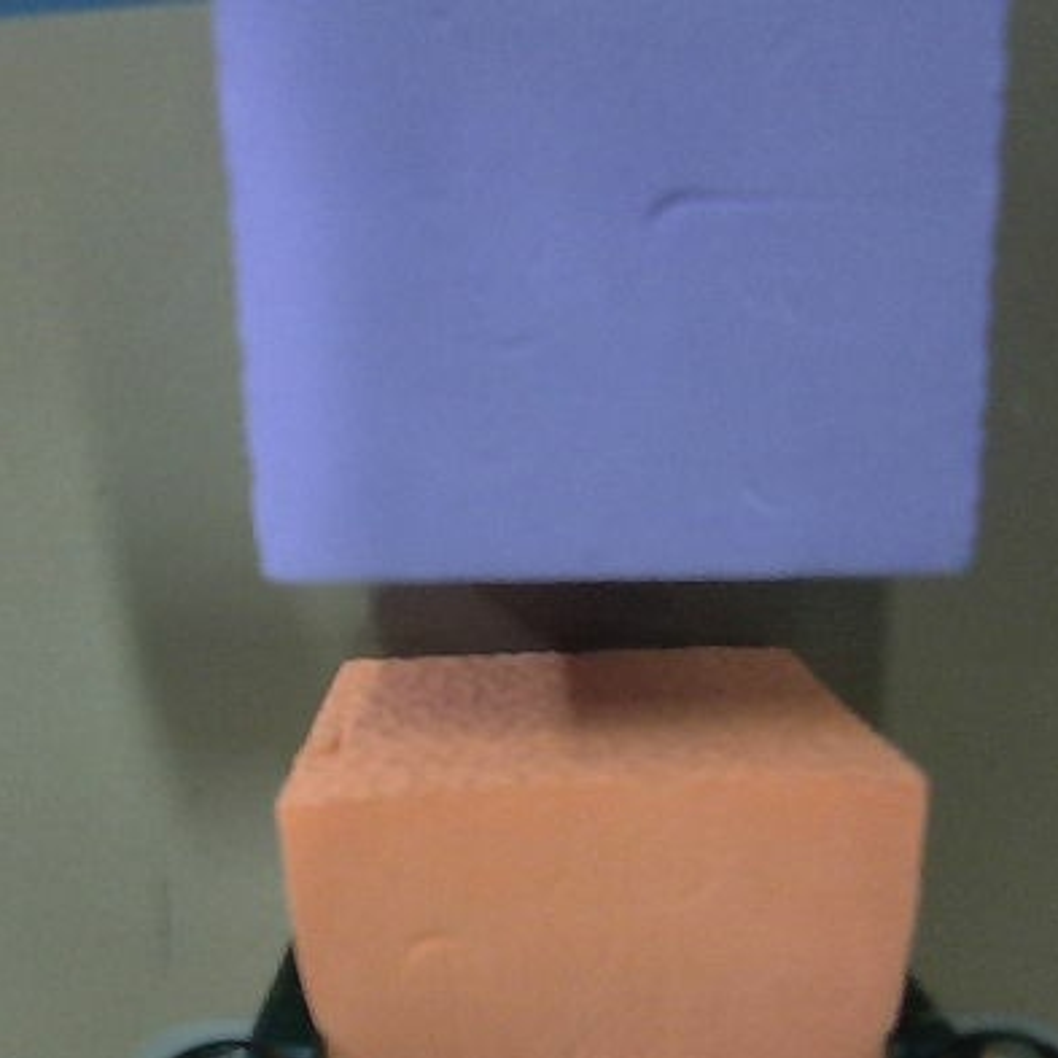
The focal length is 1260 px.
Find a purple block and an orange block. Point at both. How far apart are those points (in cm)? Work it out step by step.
Purple block: pixel (612, 284), depth ≈ 9.8 cm
Orange block: pixel (607, 943), depth ≈ 11.1 cm
Offset in the image plane ≈ 5.4 cm
Depth offset = 11.1 − 9.8 = 1.3 cm
Straight-line distance = √(offset in the image plane² + depth offset²) = √(5.4² + 1.3²) = 5.6 cm
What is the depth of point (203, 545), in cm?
16.8
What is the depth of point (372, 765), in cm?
11.7
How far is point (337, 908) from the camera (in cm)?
11.1
